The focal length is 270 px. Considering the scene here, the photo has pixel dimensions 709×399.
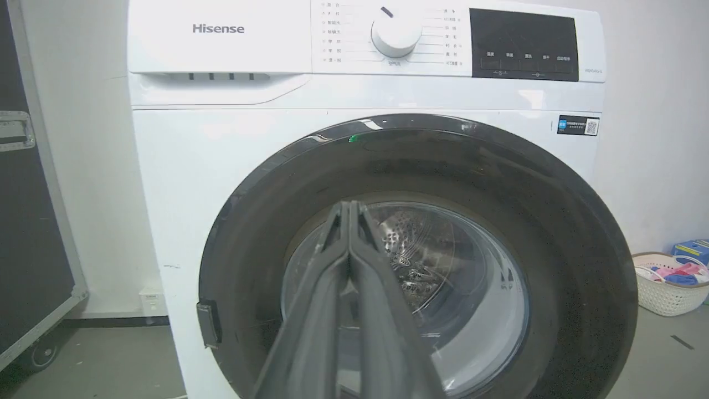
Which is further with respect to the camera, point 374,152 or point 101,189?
point 101,189

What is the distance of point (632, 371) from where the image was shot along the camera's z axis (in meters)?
0.745

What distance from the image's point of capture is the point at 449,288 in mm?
433

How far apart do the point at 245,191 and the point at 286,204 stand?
48 millimetres

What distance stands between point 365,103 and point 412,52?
0.083 metres

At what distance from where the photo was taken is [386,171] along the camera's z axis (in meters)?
0.302

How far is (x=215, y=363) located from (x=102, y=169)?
78.6 cm

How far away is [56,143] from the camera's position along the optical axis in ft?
2.559

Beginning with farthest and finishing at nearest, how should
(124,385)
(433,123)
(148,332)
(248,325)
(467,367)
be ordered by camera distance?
(148,332) → (124,385) → (467,367) → (248,325) → (433,123)

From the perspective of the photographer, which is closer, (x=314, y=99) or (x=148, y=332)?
(x=314, y=99)

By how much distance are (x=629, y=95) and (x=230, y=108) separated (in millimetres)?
1250

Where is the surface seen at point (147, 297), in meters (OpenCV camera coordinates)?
(-0.709, 0.362, 0.921)

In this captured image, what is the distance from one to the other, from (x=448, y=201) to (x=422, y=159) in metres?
0.071

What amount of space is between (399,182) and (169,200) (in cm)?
27.9

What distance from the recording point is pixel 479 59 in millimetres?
331

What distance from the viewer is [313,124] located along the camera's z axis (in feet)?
1.062

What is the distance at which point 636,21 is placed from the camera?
79.3 centimetres

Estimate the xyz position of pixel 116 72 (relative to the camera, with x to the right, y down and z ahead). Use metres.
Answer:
(-0.679, -0.350, 0.754)

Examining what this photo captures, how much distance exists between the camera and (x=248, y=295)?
0.348 metres

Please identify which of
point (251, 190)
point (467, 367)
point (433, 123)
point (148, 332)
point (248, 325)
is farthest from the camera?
point (148, 332)

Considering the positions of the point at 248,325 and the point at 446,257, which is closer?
the point at 248,325

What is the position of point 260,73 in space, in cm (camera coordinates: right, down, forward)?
(-10.5, -13.8, 31.1)

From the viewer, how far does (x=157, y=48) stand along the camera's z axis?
29.2 centimetres
